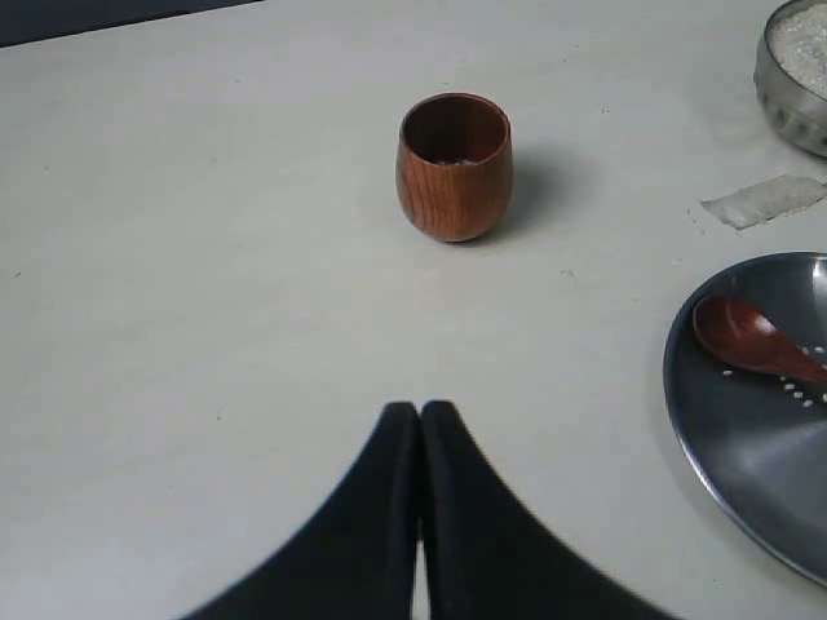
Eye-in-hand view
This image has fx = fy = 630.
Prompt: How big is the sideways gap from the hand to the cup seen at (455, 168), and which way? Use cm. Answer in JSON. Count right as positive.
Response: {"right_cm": 2.3}

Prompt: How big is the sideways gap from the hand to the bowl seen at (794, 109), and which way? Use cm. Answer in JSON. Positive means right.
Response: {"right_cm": 25.9}

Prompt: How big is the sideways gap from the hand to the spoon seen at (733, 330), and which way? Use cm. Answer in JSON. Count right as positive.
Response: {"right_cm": 18.1}

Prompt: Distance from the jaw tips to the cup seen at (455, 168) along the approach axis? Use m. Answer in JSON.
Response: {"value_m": 0.258}

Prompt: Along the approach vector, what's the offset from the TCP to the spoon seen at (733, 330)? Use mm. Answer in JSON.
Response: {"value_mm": 231}

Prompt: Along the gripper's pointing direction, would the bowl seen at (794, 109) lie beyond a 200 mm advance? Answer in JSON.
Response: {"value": true}

